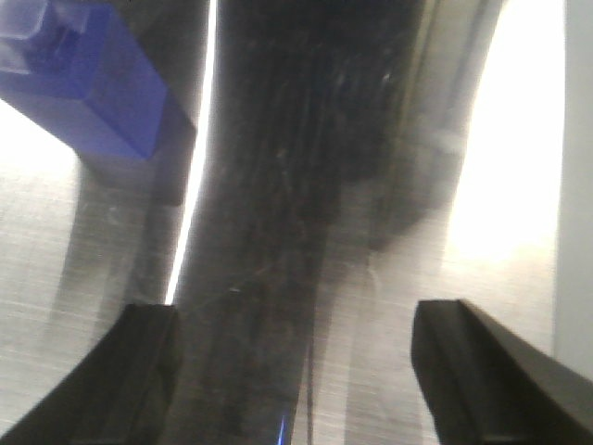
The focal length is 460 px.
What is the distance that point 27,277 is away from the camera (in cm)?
23.3

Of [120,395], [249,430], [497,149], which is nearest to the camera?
[120,395]

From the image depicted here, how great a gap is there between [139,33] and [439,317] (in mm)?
247

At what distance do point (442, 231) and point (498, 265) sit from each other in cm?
3.1

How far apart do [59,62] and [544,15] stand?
0.843 ft

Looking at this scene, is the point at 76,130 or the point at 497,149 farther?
the point at 497,149

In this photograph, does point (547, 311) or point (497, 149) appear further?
point (497, 149)

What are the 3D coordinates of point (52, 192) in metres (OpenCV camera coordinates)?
(-0.129, -0.007, 0.245)

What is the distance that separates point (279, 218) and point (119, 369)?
0.158 metres

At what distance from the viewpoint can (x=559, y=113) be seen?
24.9 centimetres

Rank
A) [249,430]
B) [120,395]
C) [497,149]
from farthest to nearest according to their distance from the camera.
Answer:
[497,149]
[249,430]
[120,395]

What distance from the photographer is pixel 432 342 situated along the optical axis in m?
0.097

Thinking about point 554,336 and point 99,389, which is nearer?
point 99,389

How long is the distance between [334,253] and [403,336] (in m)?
0.051

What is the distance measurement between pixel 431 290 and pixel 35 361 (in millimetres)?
193

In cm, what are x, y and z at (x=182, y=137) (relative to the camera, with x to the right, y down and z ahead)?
(-6.2, -3.8, 25.1)

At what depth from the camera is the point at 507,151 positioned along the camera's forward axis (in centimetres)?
24.4

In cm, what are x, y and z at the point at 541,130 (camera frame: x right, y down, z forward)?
(13.1, -4.1, 24.6)

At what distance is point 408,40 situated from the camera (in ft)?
0.873

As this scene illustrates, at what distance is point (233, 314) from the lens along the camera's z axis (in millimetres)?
225

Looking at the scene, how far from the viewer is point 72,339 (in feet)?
0.733

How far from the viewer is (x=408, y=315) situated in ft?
0.725

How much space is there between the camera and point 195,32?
0.272 metres
